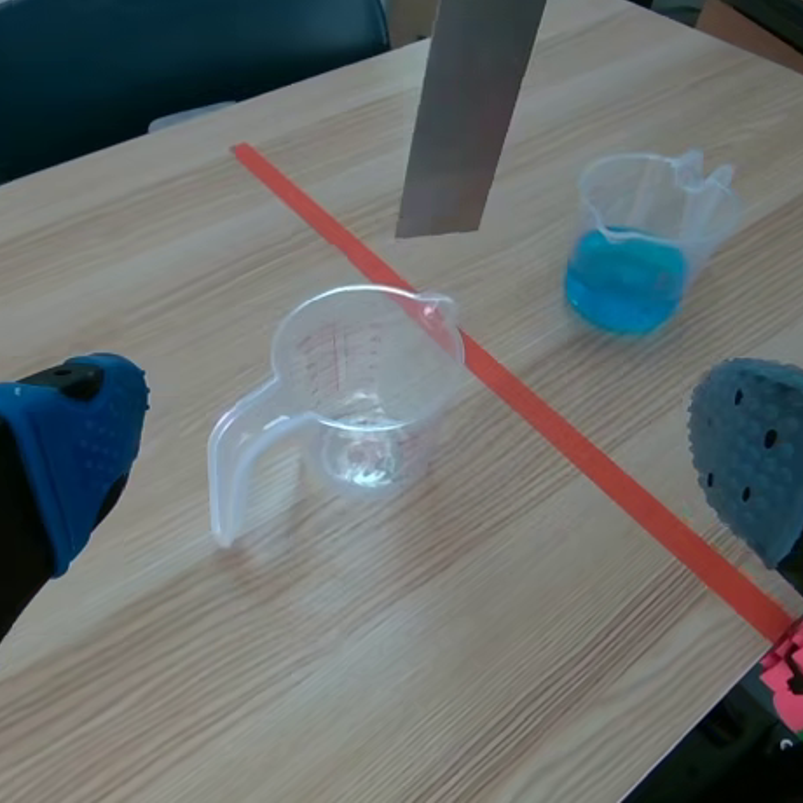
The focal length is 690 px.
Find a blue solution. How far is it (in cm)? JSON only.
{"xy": [624, 287], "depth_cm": 42.8}
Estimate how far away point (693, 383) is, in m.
0.438
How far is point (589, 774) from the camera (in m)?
0.296
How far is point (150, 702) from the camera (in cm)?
31.0
